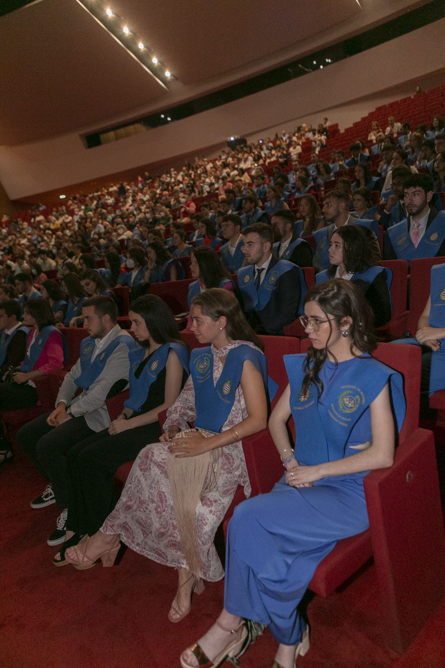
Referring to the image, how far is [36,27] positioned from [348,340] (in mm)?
14194

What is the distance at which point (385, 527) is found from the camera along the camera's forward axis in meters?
1.21

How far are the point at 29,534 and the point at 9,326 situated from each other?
5.77 ft

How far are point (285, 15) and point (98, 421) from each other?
13.9 meters

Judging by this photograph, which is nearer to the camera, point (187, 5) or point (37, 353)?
point (37, 353)

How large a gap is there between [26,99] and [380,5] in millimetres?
11171

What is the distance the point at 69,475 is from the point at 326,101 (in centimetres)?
1535

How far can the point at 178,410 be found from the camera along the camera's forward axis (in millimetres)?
1980

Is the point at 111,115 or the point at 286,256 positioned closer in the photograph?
the point at 286,256

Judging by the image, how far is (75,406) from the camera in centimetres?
240

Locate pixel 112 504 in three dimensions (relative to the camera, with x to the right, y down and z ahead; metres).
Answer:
(-0.50, 0.78, 2.05)

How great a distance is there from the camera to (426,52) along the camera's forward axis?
12531 mm

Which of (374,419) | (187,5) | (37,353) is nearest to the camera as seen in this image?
(374,419)

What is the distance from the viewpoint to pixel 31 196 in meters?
19.6

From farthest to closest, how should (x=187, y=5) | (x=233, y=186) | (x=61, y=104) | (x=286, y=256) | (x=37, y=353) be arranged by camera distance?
(x=61, y=104) > (x=187, y=5) > (x=233, y=186) > (x=286, y=256) > (x=37, y=353)

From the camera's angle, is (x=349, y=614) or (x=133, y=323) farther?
(x=133, y=323)

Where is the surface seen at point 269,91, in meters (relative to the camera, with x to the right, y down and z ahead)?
(1.63, -8.35, 15.48)

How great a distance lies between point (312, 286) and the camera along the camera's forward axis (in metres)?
3.23

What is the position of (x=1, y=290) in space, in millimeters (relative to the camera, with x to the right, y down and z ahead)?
(-2323, -453, 4723)

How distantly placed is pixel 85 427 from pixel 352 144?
7.28 meters

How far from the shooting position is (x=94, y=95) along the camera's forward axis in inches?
608

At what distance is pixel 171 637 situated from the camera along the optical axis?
5.08ft

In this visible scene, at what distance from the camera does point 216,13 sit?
12062 mm
